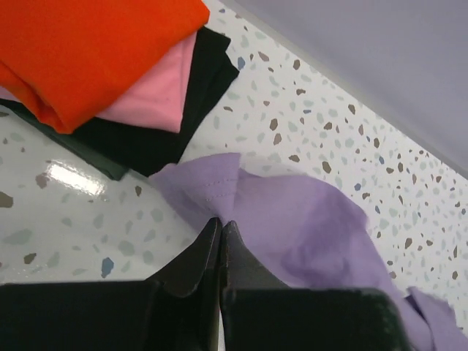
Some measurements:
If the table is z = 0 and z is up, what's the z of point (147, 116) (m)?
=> 0.066
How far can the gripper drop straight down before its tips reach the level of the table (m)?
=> 0.216
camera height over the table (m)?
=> 0.357
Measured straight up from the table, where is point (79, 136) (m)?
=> 0.025
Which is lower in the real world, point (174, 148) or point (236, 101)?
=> point (236, 101)
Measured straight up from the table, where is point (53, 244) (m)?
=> 0.000
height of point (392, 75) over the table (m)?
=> 0.052
